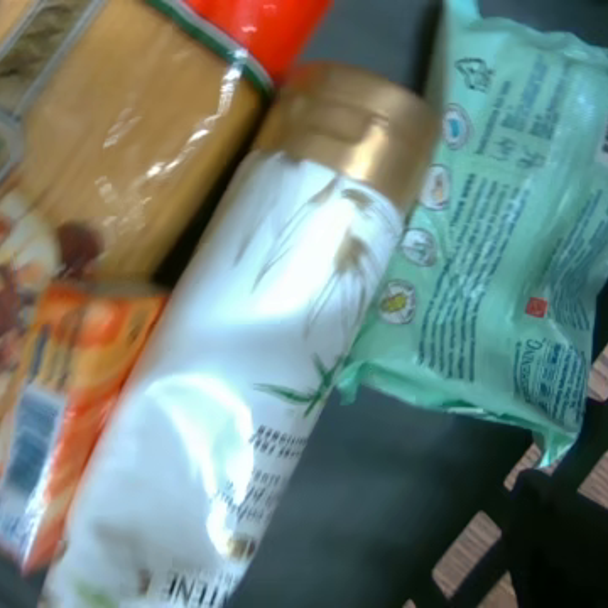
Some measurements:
Question: Can you tell me whether the gold cap seen at x=358, y=132 or the mint-green pouch is farther from the gripper's fingertips?
a) the gold cap b) the mint-green pouch
Answer: b) the mint-green pouch

Question: The gripper stays where it is. In which sideways direction in the picture should the long pasta packet be moved to line up with it?
a) right b) left
Answer: a) right

Question: Which direction in the image, down or up, should the gold cap seen at x=358, y=132 be moved toward the long pasta packet?
a) up b) down
Answer: b) down

